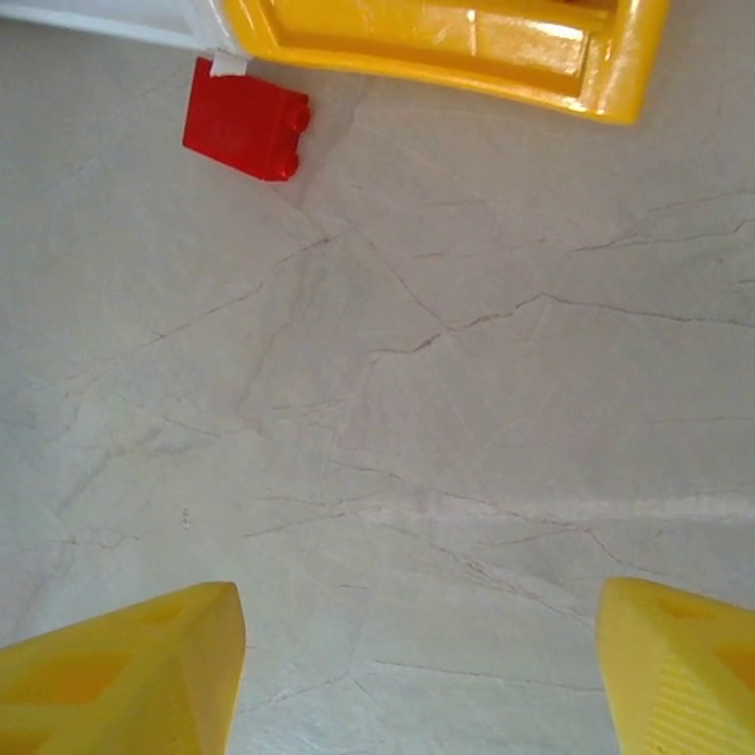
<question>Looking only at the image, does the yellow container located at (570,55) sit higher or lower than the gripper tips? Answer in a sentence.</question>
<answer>In the image, the yellow container located at (570,55) appears higher than the gripper tips.</answer>
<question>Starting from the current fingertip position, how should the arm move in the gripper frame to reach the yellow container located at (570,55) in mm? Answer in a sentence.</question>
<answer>For the tool tip to get to the yellow container located at (570,55), move it 37 mm to the right, 77 mm up and 100 mm forward.</answer>
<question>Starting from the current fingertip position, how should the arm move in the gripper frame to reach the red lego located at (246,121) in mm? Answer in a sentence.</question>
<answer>For the tool tip to get to the red lego located at (246,121), move it 58 mm to the left, 59 mm up and 162 mm forward.</answer>
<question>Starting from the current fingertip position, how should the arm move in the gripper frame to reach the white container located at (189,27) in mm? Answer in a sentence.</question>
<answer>For the tool tip to get to the white container located at (189,27), move it 69 mm to the left, 86 mm up and 148 mm forward.</answer>
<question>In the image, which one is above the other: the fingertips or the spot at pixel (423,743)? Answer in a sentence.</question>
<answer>In the image, the fingertips are above the spot at pixel (423,743).</answer>
